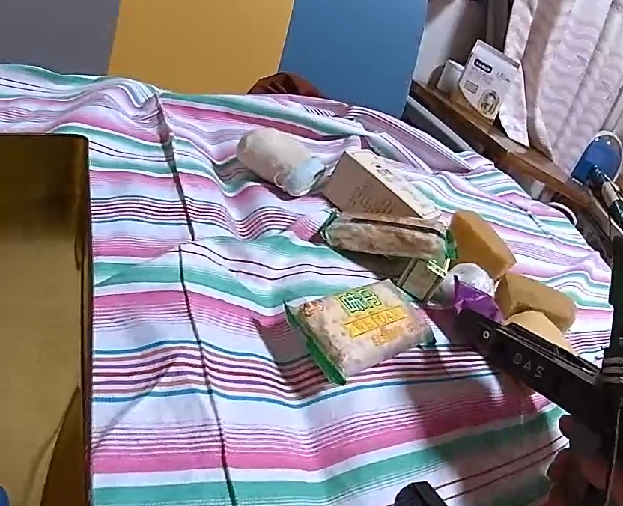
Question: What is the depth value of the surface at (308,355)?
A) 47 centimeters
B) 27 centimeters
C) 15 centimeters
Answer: B

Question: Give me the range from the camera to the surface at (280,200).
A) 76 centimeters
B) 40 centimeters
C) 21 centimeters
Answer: B

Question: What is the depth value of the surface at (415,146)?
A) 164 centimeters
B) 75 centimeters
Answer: B

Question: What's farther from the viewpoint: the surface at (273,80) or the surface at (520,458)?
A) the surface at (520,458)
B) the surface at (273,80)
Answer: B

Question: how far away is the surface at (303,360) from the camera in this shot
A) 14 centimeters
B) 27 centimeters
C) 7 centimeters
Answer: B

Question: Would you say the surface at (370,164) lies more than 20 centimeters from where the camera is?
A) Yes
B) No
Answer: A

